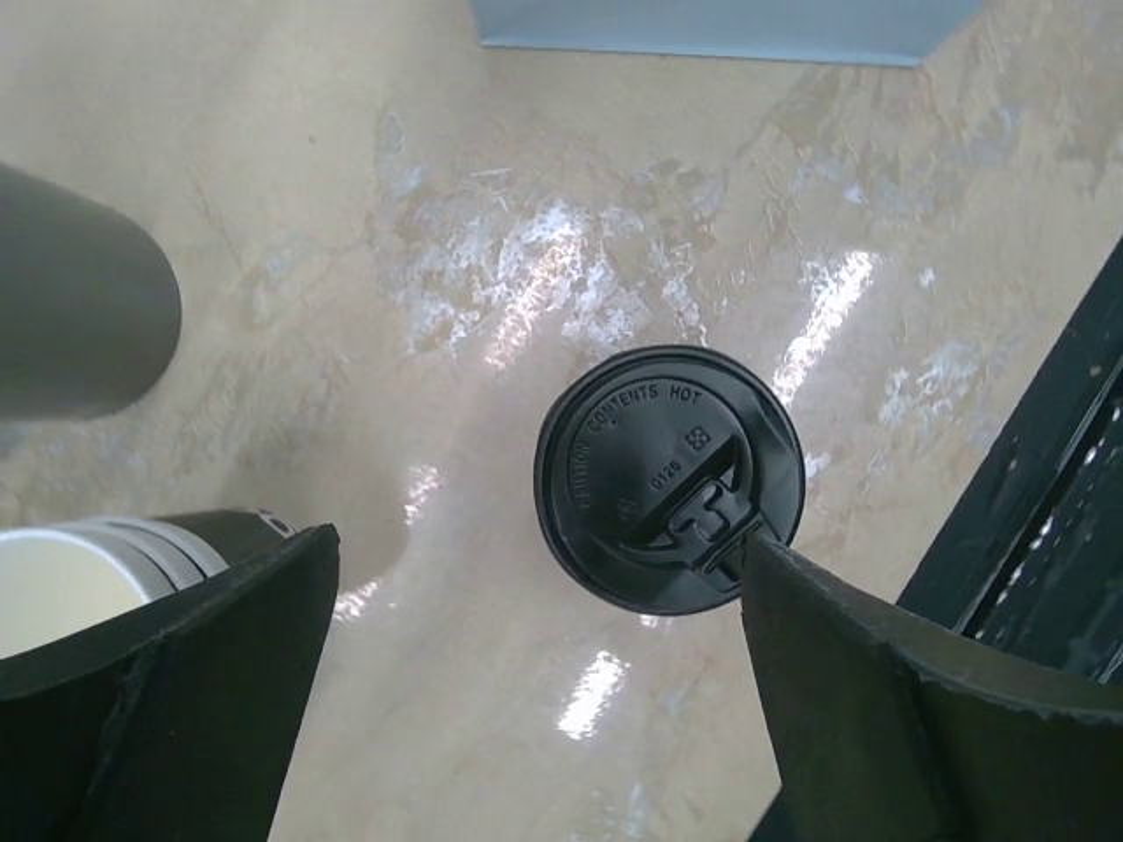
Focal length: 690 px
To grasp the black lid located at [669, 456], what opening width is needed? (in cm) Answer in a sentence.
The real-world width of the black lid located at [669, 456] is close to 8.5cm.
